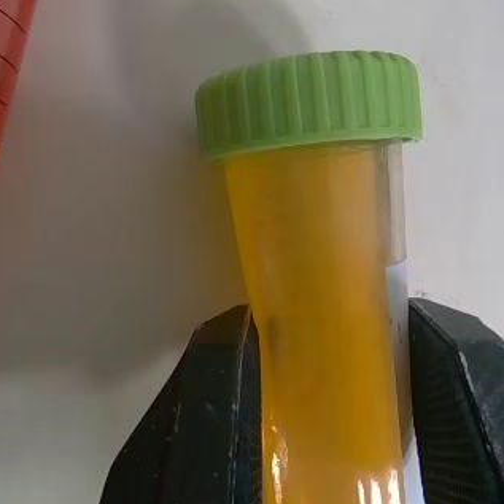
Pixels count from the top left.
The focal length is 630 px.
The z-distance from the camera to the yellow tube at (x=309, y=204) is 9 cm.
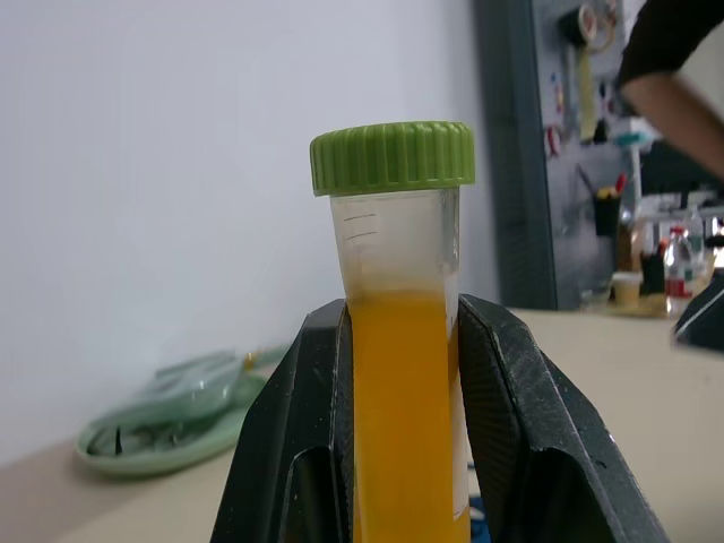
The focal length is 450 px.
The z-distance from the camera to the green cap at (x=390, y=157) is 8 cm.
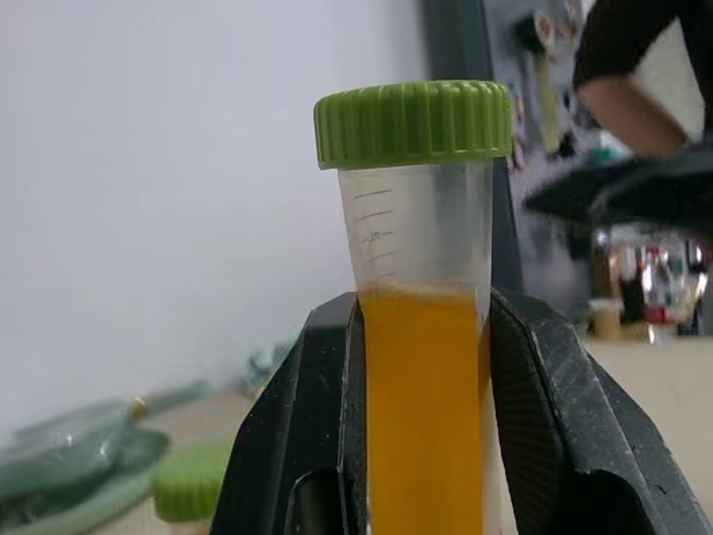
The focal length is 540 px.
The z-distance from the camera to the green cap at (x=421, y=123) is 8 cm.
